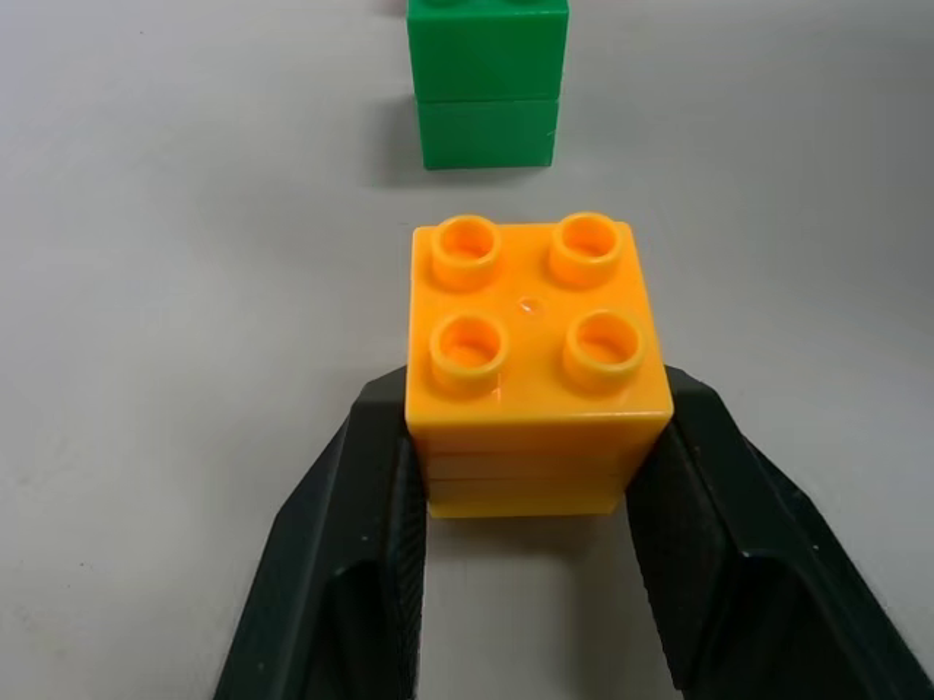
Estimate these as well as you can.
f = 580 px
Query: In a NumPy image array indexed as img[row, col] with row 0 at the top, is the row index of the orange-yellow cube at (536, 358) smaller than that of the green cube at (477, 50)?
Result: No.
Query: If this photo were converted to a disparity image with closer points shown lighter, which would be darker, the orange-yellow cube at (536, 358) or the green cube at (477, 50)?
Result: The green cube.
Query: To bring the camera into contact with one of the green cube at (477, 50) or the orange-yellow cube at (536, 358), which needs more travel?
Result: The green cube.
